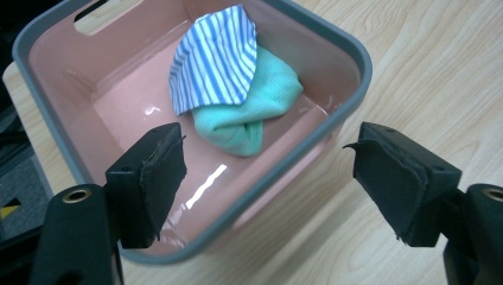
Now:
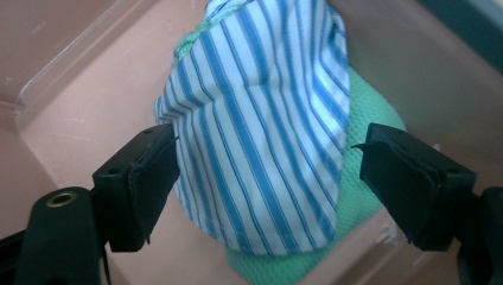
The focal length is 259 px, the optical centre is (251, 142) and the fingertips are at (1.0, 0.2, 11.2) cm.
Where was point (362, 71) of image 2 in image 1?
[272, 50]
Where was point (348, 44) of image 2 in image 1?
[258, 33]
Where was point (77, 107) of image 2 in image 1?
[127, 89]
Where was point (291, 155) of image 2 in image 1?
[226, 68]
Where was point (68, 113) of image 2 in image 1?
[121, 92]
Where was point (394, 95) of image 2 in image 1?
[289, 60]
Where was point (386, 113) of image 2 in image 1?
[284, 66]
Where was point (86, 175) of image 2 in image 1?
[125, 122]
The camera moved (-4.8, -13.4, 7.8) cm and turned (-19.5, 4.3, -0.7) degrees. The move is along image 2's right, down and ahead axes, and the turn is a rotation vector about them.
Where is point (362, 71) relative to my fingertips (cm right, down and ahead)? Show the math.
In image 1: (272, 50)
Lens distortion: small
Without the rotation = (272, 50) rotated by (19.5, -4.3, 0.7) degrees = (257, -67)
Disparity in y = -67 - 71 = -138 px
Pixels from centre = -67 - 142 = -209 px
Depth = (focal length · move down - pixels from centre · move ahead) / disparity = (259 · (-13.4) - (-209) · 7.8) / (-138) = (-3470.6 - (-1630.2)) / (-138) = -1840.4 / (-138) = 13.3 cm
Right of the camera = (x - centre x) · depth / focal length = (362 - 251) · 13.3 / 259 = 5.7 cm
Down from the camera = (y - centre y) · depth / focal length = (71 - 142) · 13.3 / 259 = -3.6 cm
Offset = (right, down, depth) - fingertips = (5.7, -3.6, 13.3) - (1.0, 0.2, 11.2) = (4.7, -3.8, 2.1) cm
Between the fingers? no
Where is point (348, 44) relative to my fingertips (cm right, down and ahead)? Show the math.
In image 1: (258, 33)
Lens distortion: small
Without the rotation = (258, 33) rotated by (19.5, -4.3, 0.7) degrees = (240, -94)
Disparity in y = -94 - 44 = -138 px
Pixels from centre = -94 - 142 = -236 px
Depth = (focal length · move down - pixels from centre · move ahead) / disparity = (259 · (-13.4) - (-236) · 7.8) / (-138) = (-3470.6 - (-1840.8)) / (-138) = -1629.8 / (-138) = 11.8 cm
Right of the camera = (x - centre x) · depth / focal length = (348 - 251) · 11.8 / 259 = 4.4 cm
Down from the camera = (y - centre y) · depth / focal length = (44 - 142) · 11.8 / 259 = -4.5 cm
Offset = (right, down, depth) - fingertips = (4.4, -4.5, 11.8) - (1.0, 0.2, 11.2) = (3.4, -4.7, 0.6) cm
Between the fingers? no
